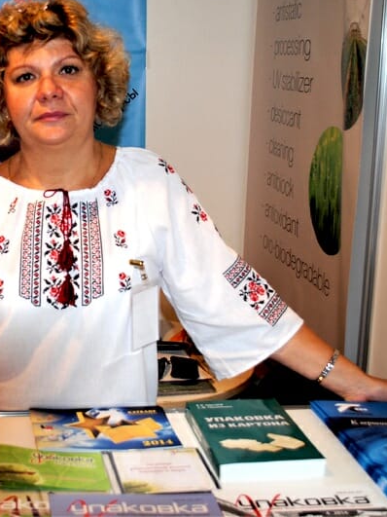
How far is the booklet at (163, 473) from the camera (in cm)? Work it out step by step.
Opposite edges: (116, 473), (207, 469)
True size ≈ 13.9 cm
Apparent size = √((207 - 116)² + (473 - 469)²) = 91 px
Focal length ≈ 820 px
Distance from the camera = focal length · true size / apparent size = 820 · 13.9 / 91 = 125.3 cm
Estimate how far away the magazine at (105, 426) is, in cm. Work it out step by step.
Opposite edges: (33, 432), (173, 428)
True size ≈ 23.2 cm
Apparent size = √((173 - 33)² + (432 - 428)²) = 140 px
Distance from the camera = focal length · true size / apparent size = 820 · 23.2 / 140 = 135.9 cm
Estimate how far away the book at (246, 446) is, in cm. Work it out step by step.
Opposite edges: (186, 405), (325, 474)
True size ≈ 24.6 cm
Apparent size = √((325 - 186)² + (474 - 405)²) = 155 px
Distance from the camera = focal length · true size / apparent size = 820 · 24.6 / 155 = 130.1 cm
